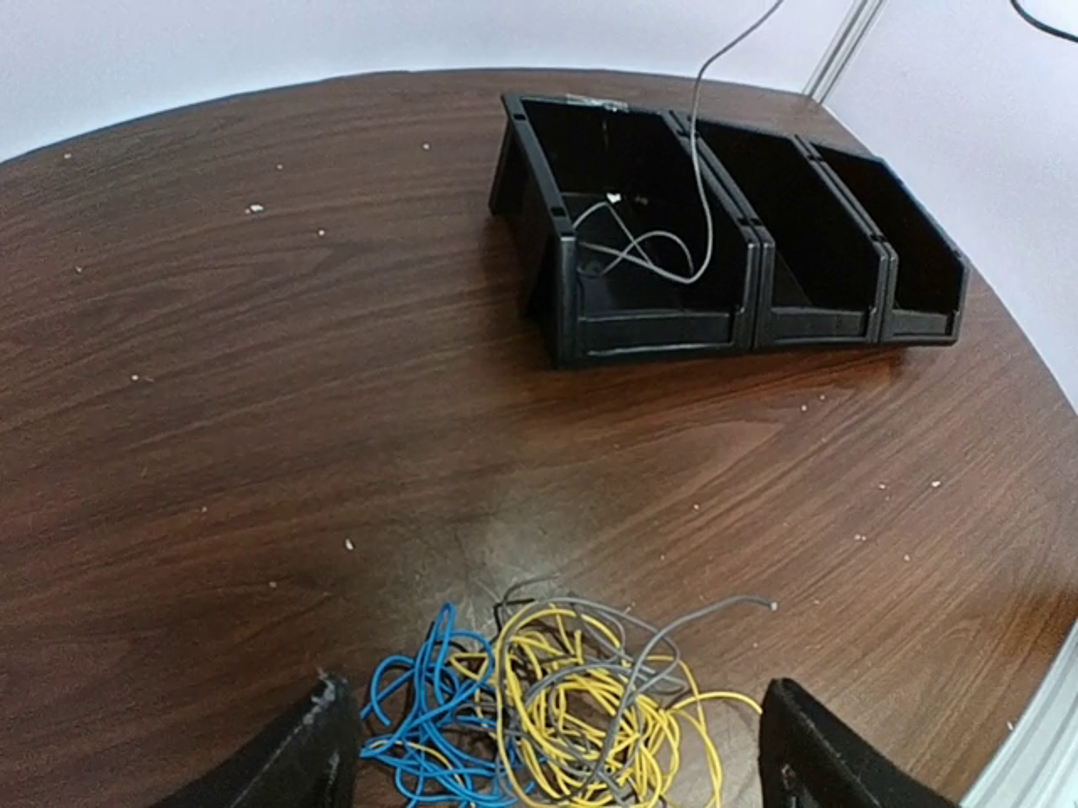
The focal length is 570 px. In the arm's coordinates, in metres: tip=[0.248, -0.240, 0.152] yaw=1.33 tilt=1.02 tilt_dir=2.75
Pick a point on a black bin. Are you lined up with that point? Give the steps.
Black bin: pixel (578, 155)
Where the gripper would land if lowered vertically: (478, 730)
Error right in the image ~ 0.036 m
Error up in the image ~ 0.345 m
Image right, in the arm's axes = (cos(yaw), sin(yaw)) = (cos(1.33), sin(1.33)) = (0.238, 0.971)
Image up, in the arm's axes = (-sin(yaw), cos(yaw)) = (-0.971, 0.238)
Move = error right * image right + error up * image up = 0.036 * (0.238, 0.971) + 0.345 * (-0.971, 0.238) = (-0.326, 0.117) m
New position = tip + move = (0.248, -0.240) + (-0.326, 0.117) = (-0.078, -0.123) m
Distance to move = sqrt((-0.326)**2 + 0.117**2) = 0.346 m
Lined up (within 0.02 m)? 0.346 >= 0.02, so no
